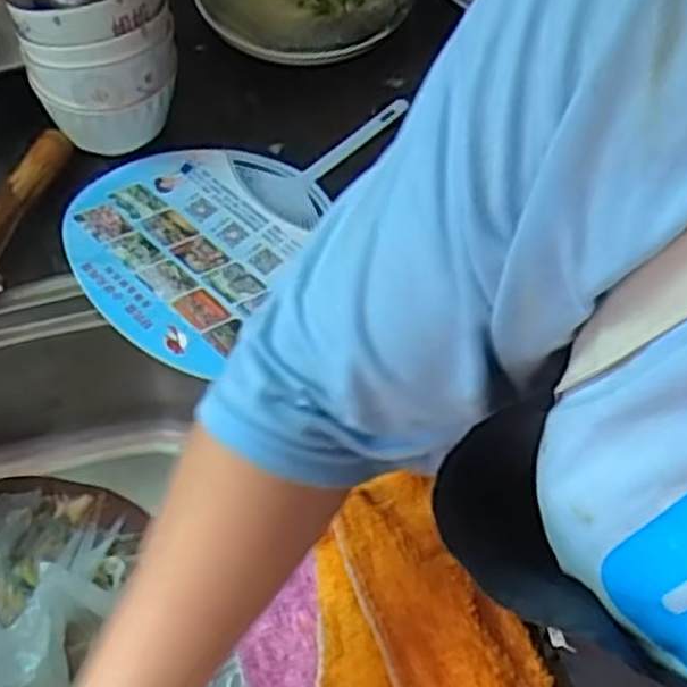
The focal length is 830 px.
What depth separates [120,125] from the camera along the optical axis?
65.3cm

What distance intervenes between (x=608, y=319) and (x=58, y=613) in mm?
491

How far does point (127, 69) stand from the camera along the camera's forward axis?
2.029ft

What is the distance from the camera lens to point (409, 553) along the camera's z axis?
1.658 feet

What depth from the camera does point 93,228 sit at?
65.2 cm

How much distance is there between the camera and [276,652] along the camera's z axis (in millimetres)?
500

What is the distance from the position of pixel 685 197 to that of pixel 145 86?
0.500 m

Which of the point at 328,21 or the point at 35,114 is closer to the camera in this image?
the point at 35,114

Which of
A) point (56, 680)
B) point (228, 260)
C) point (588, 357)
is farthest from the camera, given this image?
point (228, 260)

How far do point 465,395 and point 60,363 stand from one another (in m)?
0.432

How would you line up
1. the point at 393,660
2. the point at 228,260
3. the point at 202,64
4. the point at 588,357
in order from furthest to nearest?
the point at 202,64 → the point at 228,260 → the point at 393,660 → the point at 588,357

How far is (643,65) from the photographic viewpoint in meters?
0.218

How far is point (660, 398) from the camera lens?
0.810 feet

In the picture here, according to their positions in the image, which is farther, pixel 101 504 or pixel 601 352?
pixel 101 504

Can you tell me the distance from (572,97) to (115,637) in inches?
10.74

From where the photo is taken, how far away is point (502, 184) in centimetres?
25.0

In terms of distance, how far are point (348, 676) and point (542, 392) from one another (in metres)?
0.245

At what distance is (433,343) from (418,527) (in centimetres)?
23.6

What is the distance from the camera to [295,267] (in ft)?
1.173

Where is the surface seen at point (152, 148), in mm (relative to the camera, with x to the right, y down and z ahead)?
(-161, -163, 699)

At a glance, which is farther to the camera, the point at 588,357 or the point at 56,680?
the point at 56,680

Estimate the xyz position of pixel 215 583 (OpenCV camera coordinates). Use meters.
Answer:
(-0.057, 0.107, 0.358)

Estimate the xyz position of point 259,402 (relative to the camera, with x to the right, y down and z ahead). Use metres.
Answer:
(-0.036, 0.026, 0.353)
